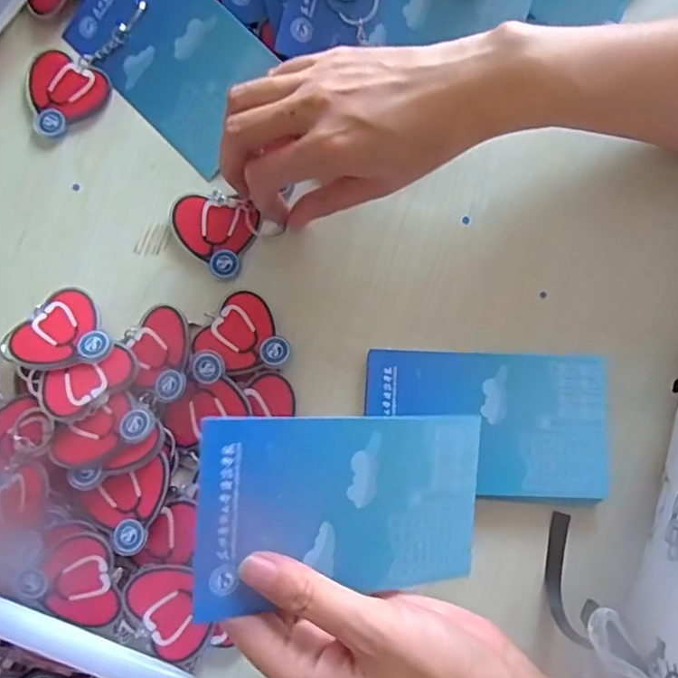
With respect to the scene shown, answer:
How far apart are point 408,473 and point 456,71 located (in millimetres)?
194

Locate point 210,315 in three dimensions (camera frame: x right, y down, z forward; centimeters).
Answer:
(-7.3, -1.2, 34.2)

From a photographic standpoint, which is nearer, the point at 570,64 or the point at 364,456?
the point at 364,456

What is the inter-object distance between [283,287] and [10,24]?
0.800 feet

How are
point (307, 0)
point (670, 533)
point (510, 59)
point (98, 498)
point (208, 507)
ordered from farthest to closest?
point (307, 0) → point (98, 498) → point (510, 59) → point (670, 533) → point (208, 507)

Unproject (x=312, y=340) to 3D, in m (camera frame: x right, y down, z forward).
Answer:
(-0.015, 0.002, 0.345)

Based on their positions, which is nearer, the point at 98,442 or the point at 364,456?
the point at 364,456

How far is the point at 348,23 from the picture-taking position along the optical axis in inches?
13.74

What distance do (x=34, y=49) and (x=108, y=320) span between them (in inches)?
7.22

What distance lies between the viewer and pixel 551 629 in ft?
0.928

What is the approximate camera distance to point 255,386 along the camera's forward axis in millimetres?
332

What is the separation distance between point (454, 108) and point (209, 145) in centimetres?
15.4

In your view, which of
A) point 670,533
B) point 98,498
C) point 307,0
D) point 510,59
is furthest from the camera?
point 307,0

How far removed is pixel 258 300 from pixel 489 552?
0.195 metres

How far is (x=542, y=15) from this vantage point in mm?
376

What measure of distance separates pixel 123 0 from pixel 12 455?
0.279 metres

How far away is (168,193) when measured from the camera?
0.368m

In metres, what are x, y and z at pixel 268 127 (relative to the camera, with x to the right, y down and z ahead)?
(-0.034, -0.105, 0.305)

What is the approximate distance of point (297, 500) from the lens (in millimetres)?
242

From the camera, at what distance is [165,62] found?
376 millimetres

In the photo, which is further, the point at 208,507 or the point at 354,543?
the point at 354,543

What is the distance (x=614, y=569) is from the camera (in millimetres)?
304

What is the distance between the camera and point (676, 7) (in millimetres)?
394
